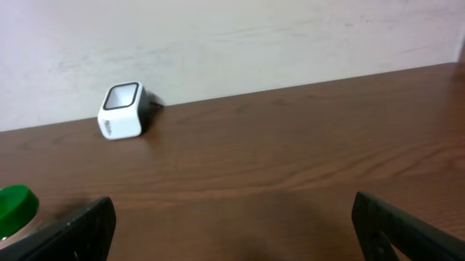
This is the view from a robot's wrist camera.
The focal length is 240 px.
does the green-lidded jar fall within 100 millimetres of gripper tips
True or false? Answer: False
